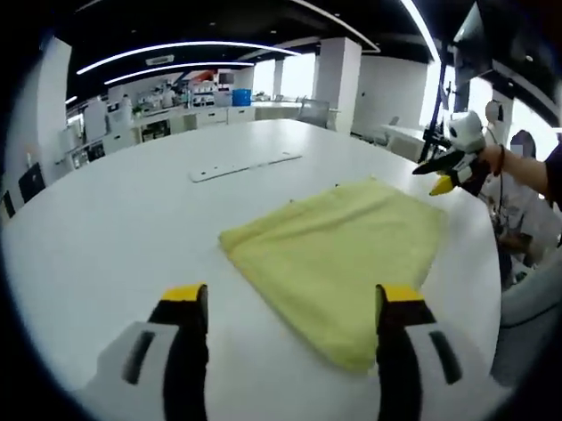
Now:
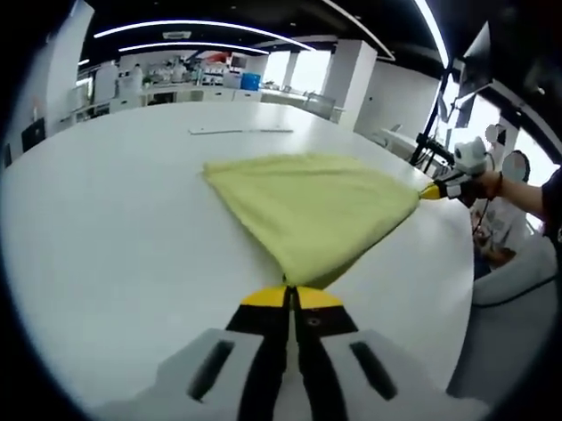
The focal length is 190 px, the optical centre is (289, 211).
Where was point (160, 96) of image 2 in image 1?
[154, 125]
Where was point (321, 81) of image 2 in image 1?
[311, 85]
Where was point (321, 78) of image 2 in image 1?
[311, 82]
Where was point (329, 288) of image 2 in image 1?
hidden
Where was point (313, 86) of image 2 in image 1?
[304, 91]
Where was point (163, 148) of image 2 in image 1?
[166, 207]
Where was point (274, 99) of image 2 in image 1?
[269, 112]
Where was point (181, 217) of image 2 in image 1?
[215, 315]
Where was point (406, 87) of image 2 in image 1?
[396, 77]
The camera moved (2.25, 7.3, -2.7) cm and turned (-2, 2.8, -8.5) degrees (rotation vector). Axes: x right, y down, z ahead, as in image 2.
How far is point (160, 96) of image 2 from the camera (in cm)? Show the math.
In image 1: (154, 125)
Lens distortion: too large to triangulate
Depth ~ 298.0 cm
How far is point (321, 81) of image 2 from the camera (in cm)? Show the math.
In image 1: (311, 85)
Lens distortion: too large to triangulate
Depth ~ 419.5 cm
